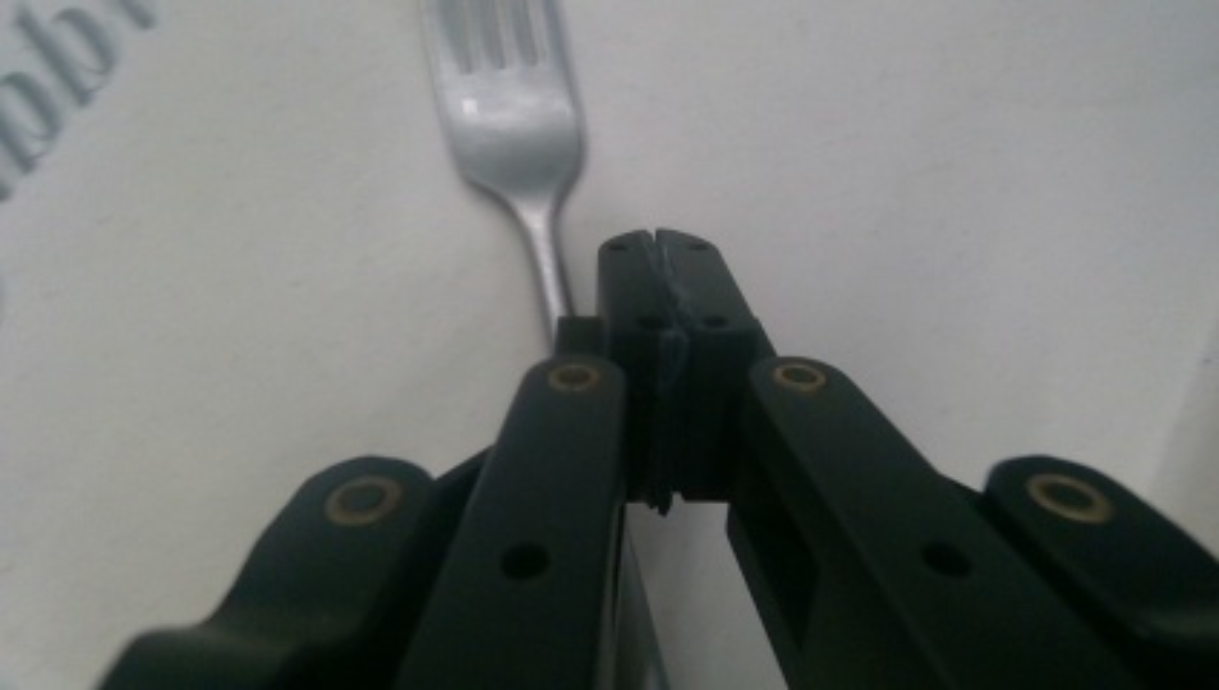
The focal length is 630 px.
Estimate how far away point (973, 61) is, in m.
0.13
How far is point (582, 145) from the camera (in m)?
0.11
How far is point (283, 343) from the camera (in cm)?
10.3
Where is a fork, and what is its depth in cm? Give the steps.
Location: (501, 76)
Opposite edges: (462, 173), (583, 147)
Apparent size = sqrt((583 - 462)^2 + (173 - 147)^2) = 124 px
Actual size ≈ 2.2 cm
Depth = focal length * actual size / apparent size = 630 * 2.2 / 124 = 11.2 cm
